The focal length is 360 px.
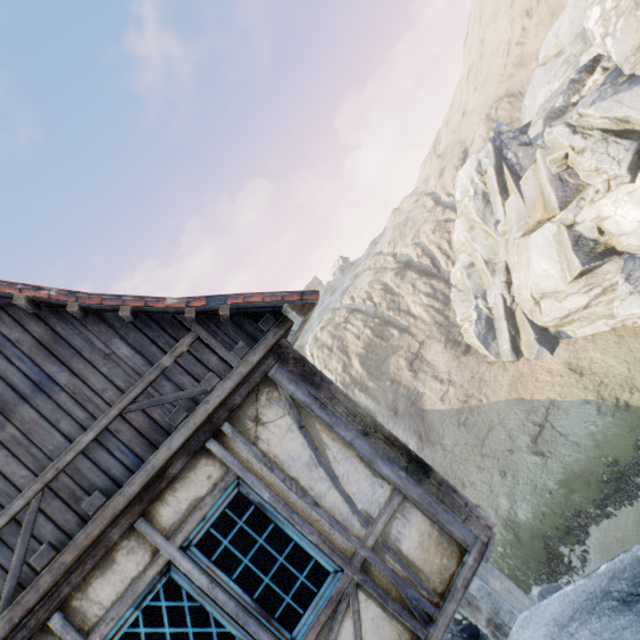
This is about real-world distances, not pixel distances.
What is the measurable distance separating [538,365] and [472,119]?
42364 millimetres

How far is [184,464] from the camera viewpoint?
3.41m

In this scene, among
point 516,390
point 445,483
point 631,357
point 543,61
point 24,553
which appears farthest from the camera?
point 543,61

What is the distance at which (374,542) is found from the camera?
11.6 ft

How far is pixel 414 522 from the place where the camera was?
3.70 m

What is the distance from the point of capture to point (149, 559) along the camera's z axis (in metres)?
3.18

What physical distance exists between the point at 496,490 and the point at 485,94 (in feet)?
167

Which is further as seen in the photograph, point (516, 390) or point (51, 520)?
point (516, 390)

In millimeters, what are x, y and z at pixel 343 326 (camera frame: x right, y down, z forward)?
(2873, 830, 43818)

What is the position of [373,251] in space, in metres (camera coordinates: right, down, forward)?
(9.46, -12.07, 64.44)

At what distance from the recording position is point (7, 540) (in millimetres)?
2899

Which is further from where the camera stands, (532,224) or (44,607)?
(532,224)

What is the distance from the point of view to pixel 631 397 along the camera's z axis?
15995mm

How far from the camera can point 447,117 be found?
69.4 metres

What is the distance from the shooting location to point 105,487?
3.13 metres

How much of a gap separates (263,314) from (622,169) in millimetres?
22580

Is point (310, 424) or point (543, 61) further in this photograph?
point (543, 61)

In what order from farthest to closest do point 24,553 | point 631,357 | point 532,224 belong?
1. point 532,224
2. point 631,357
3. point 24,553

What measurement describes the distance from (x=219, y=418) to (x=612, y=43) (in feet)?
93.8

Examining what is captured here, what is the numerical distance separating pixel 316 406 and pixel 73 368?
233 cm

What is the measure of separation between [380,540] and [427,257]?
3808 cm

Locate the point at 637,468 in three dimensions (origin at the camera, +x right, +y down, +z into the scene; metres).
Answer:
(11.95, 5.62, 13.74)

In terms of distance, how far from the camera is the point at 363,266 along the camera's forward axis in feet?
192
